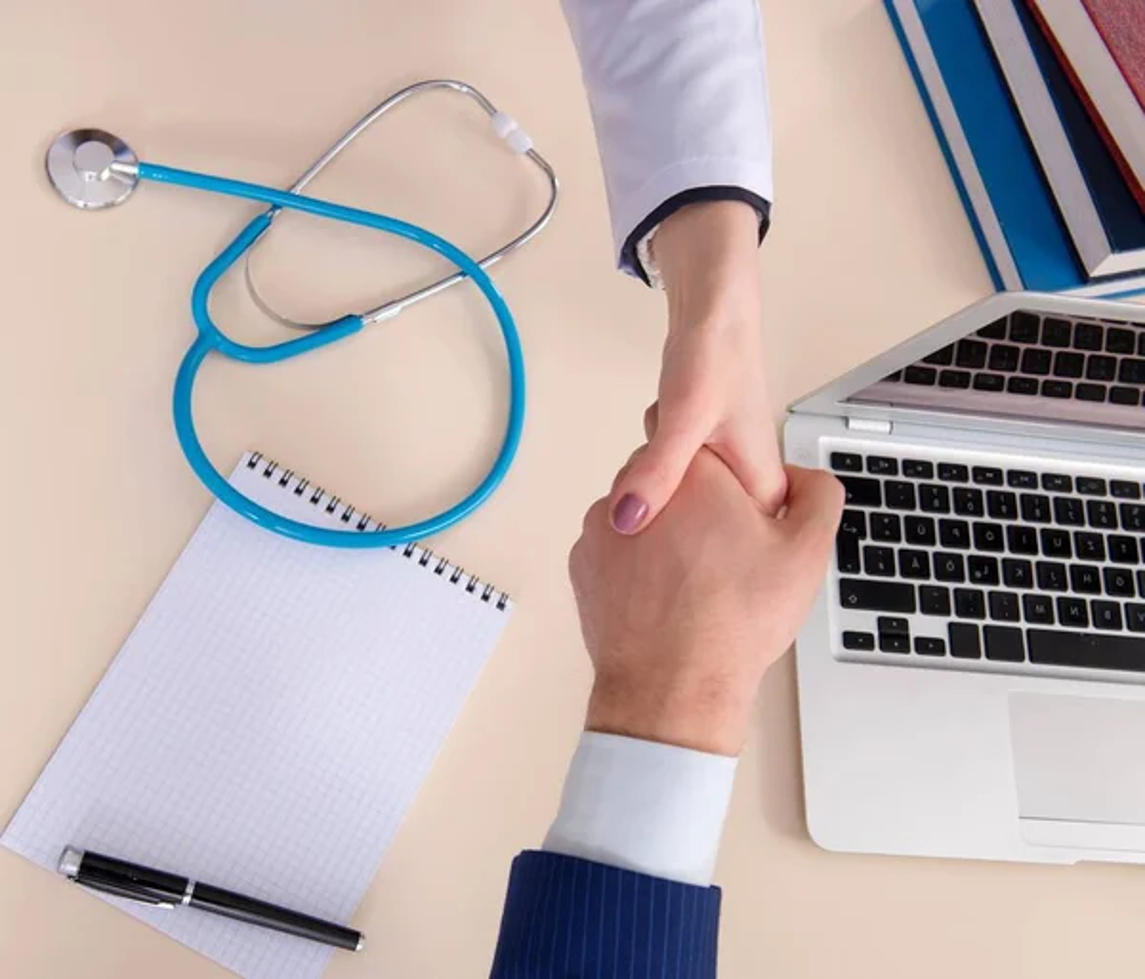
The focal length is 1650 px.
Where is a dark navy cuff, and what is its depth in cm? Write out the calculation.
Location: (684, 203)
Endpoints: (621, 250), (754, 193)
Size in the image = sqrt((754 - 621)**2 + (250 - 193)**2) = 145 px
Actual size ~ 6.8 cm
Distance from the camera = focal length * actual size / size in the image = 1650 * 6.8 / 145 = 77.4 cm
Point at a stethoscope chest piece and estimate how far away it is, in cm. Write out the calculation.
Location: (92, 168)
Endpoints: (48, 155), (138, 182)
Size in the image = sqrt((138 - 48)**2 + (182 - 155)**2) = 94 px
Actual size ~ 4.6 cm
Distance from the camera = focal length * actual size / size in the image = 1650 * 4.6 / 94 = 80.7 cm
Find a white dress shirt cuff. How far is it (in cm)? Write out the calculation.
Location: (644, 808)
Endpoints: (562, 798), (726, 815)
Size in the image = sqrt((726 - 562)**2 + (815 - 798)**2) = 165 px
Actual size ~ 6.9 cm
Distance from the camera = focal length * actual size / size in the image = 1650 * 6.9 / 165 = 69.0 cm
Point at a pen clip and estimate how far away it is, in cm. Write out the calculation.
Location: (126, 894)
Endpoints: (73, 878), (174, 905)
Size in the image = sqrt((174 - 73)**2 + (905 - 878)**2) = 105 px
Actual size ~ 4.5 cm
Distance from the camera = focal length * actual size / size in the image = 1650 * 4.5 / 105 = 70.7 cm
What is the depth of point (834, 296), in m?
0.887
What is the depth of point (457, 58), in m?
0.883
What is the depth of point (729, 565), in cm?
71.3
